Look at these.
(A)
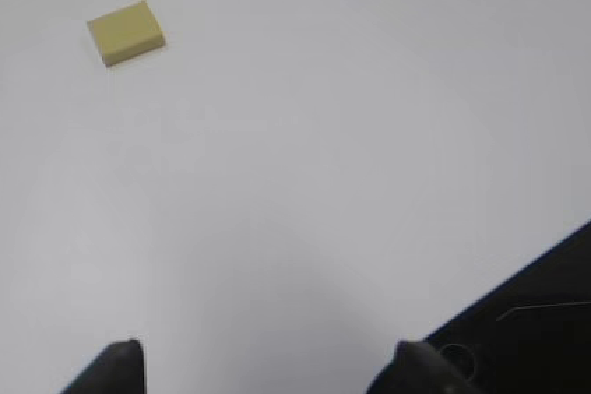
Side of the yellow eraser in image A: left.
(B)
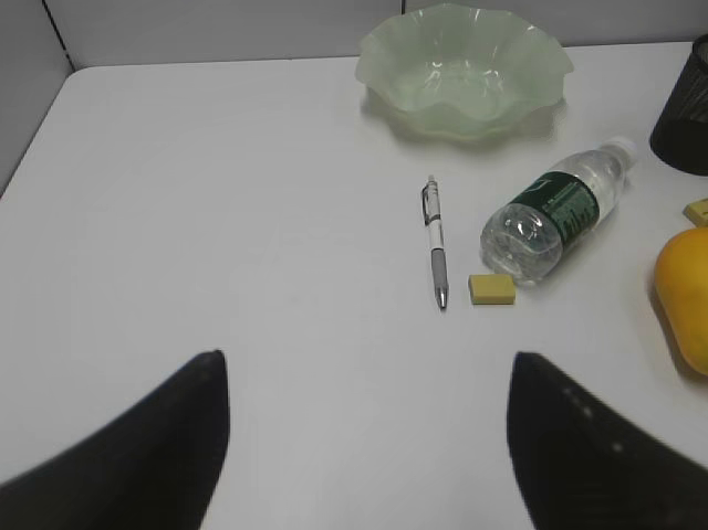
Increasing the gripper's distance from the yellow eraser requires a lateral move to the left.
